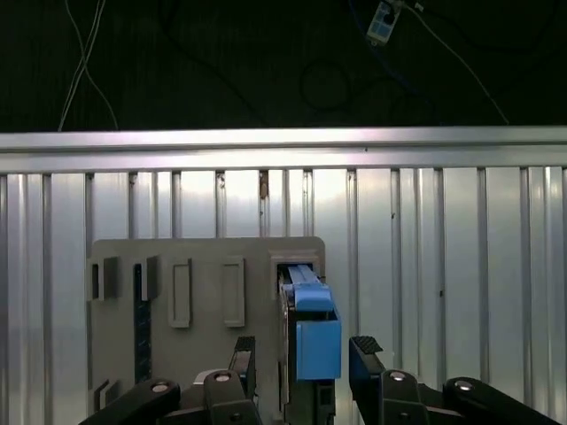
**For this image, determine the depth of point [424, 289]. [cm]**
31.7 cm.

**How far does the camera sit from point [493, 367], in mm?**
315 mm.

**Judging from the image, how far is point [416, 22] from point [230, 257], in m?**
1.191 m.

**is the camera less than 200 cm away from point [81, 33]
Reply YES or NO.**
YES.

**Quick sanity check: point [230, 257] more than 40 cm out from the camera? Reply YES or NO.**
NO.

